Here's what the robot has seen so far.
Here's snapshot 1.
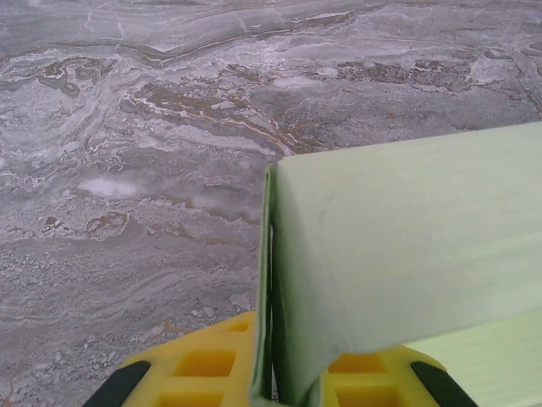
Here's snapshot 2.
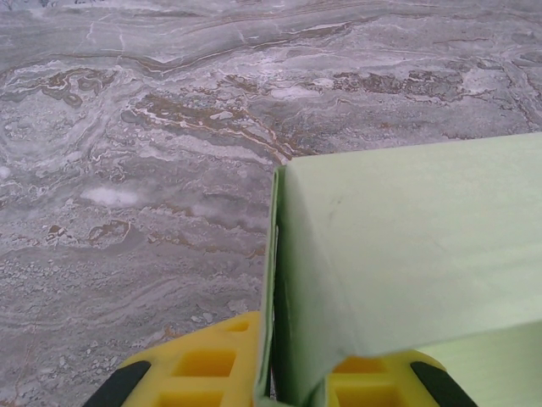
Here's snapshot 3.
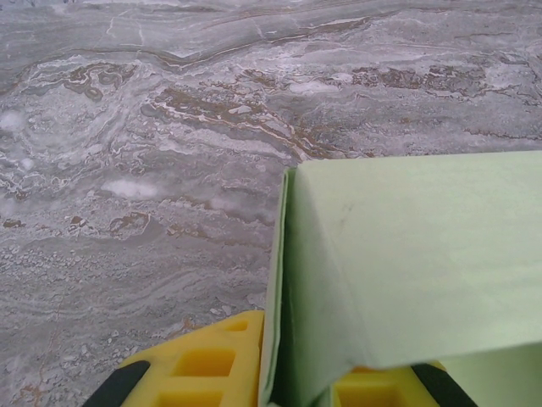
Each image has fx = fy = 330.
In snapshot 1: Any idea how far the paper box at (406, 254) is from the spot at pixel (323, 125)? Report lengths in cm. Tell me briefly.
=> Around 20cm, point to point.
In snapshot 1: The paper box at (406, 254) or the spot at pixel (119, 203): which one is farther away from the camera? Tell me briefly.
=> The spot at pixel (119, 203).
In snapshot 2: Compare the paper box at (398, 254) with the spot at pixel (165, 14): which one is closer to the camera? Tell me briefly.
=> The paper box at (398, 254), I think.
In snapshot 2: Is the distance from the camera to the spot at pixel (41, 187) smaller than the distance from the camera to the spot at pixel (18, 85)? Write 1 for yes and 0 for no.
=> 1
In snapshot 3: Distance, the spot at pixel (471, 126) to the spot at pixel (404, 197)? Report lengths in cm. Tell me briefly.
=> Around 24cm, point to point.
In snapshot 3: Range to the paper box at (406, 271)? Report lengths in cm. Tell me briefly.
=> It's roughly 4cm from the lens.
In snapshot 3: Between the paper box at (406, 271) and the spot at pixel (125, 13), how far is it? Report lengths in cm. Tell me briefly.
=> Estimated: 37cm.
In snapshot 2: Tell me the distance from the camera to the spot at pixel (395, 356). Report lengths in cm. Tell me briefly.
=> About 6cm.
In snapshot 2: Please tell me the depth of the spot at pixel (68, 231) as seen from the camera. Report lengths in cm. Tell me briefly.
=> The camera is 18cm from the spot at pixel (68, 231).
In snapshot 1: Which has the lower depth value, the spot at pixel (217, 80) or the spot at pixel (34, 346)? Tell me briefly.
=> Going with the spot at pixel (34, 346).
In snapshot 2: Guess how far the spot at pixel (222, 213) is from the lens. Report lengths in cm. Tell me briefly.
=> Close to 20cm.
